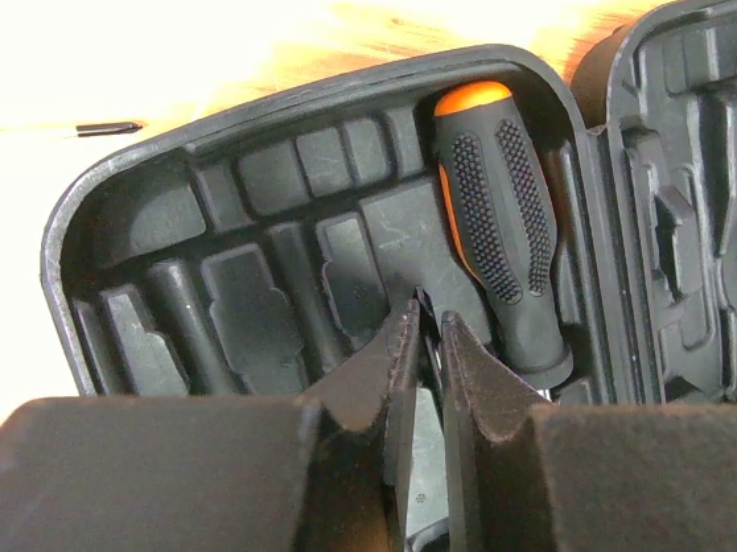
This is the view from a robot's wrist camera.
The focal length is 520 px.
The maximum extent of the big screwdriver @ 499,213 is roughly 93 millimeters.
